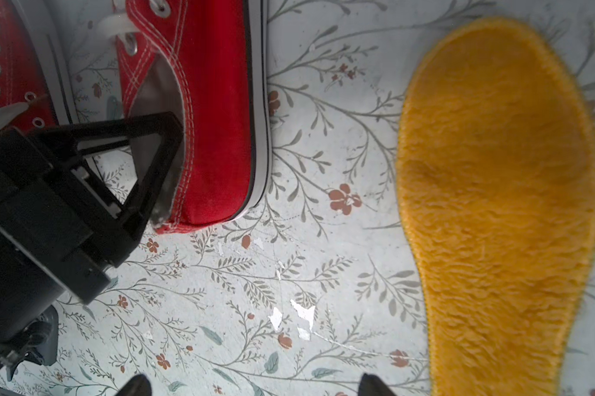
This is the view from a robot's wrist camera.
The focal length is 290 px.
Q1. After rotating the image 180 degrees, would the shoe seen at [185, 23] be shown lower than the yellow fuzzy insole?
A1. yes

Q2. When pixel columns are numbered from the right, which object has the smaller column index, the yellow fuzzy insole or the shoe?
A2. the yellow fuzzy insole

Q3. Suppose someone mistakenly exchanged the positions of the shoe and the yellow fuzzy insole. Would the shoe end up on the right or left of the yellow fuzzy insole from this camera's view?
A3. right

